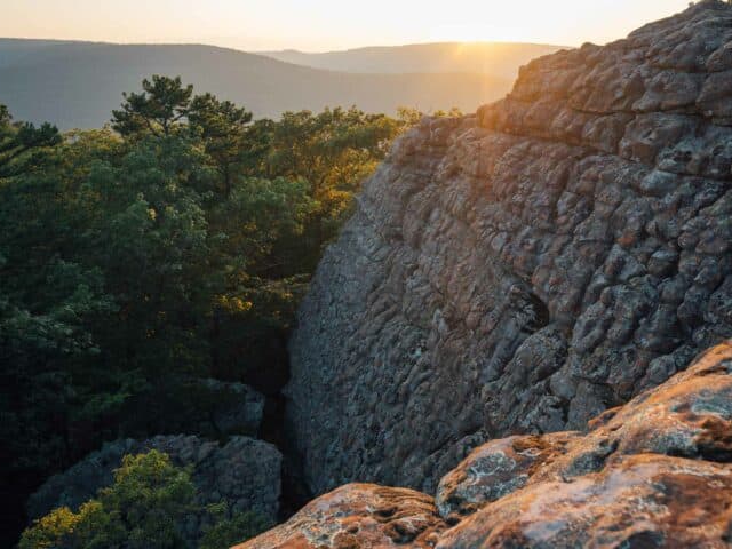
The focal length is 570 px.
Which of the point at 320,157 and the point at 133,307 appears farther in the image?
the point at 320,157

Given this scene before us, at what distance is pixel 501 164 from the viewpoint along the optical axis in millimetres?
20041

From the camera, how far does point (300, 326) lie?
35.6m

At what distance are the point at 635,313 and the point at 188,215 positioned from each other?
23.9 meters

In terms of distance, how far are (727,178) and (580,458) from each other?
8.56m

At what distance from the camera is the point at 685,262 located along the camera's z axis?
1209cm

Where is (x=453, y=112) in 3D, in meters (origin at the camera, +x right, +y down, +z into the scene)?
(10.14, -18.66, 65.51)

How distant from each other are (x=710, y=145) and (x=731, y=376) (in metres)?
7.75

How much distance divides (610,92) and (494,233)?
5.74 meters

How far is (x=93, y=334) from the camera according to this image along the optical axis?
31.1m

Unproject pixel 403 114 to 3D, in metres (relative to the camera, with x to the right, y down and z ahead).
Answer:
(4.27, -18.07, 64.81)

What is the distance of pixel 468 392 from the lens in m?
17.9

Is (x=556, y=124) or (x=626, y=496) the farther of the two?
(x=556, y=124)

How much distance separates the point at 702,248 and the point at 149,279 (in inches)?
1081

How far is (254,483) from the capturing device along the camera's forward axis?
2425 cm

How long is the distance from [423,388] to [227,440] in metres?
13.4

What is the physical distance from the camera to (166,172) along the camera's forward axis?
34.0 metres

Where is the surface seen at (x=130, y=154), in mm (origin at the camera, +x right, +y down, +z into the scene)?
(-12834, -6570, 32704)

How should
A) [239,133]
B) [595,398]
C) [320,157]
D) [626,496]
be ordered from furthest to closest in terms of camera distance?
[320,157] → [239,133] → [595,398] → [626,496]

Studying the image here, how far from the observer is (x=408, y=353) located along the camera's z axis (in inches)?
881

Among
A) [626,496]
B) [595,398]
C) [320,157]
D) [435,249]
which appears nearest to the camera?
[626,496]

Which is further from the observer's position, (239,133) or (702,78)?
(239,133)

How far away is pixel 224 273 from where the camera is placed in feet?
112
